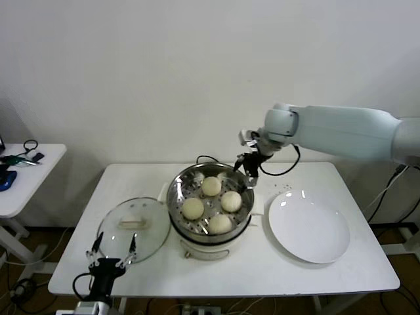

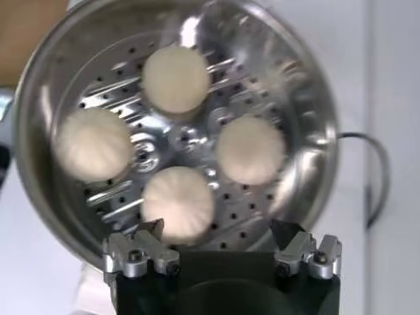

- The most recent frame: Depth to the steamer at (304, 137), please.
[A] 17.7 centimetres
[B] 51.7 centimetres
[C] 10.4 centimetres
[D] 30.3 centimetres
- [D]
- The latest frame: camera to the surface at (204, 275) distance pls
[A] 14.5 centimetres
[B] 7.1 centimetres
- [A]
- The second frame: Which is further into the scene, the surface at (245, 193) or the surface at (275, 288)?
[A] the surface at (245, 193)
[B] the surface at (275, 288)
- [A]
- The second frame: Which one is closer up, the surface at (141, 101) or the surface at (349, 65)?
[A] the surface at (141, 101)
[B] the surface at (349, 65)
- [A]
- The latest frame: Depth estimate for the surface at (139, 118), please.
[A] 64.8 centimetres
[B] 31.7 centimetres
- [B]
